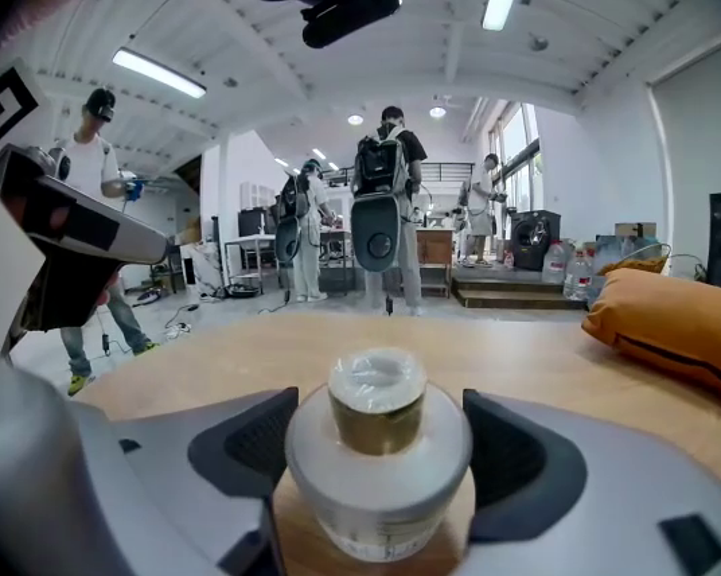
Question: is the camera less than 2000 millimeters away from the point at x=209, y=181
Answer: no

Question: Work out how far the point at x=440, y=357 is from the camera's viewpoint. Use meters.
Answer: 0.209 meters

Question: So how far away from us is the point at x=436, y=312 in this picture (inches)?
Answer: 64.7 inches

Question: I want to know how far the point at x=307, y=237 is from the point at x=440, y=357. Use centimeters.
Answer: 187.8 centimeters

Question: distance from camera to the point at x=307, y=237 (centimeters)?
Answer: 190.1 centimeters

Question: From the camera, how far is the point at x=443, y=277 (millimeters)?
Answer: 2178 millimeters

